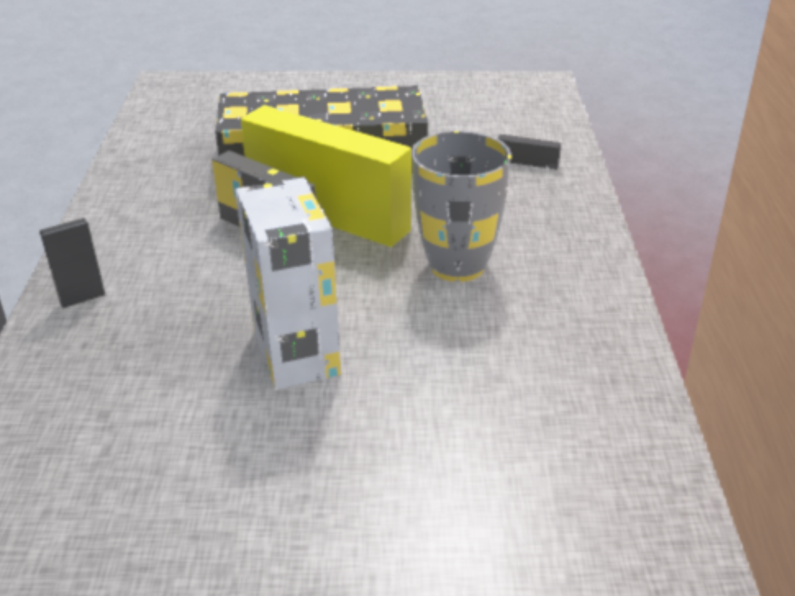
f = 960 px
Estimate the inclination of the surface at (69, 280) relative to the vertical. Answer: Around 0°
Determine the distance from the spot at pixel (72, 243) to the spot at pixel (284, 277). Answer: Around 214 millimetres
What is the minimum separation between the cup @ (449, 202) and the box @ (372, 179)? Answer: Around 26 millimetres
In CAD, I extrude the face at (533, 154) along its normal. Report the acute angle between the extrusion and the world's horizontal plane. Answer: Around 0°
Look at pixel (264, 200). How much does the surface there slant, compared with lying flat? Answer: Around 0°
